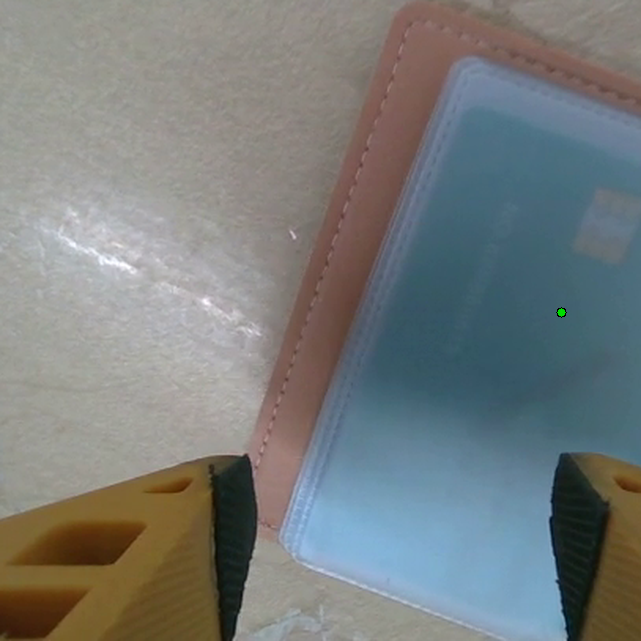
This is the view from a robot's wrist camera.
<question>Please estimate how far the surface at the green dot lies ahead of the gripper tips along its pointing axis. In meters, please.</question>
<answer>0.020 metres more.</answer>
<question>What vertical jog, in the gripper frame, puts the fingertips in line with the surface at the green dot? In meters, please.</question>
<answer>The surface at the green dot is 0.018 metres up.</answer>
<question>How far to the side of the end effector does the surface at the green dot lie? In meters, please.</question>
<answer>It comes to 0.026 metres right.</answer>
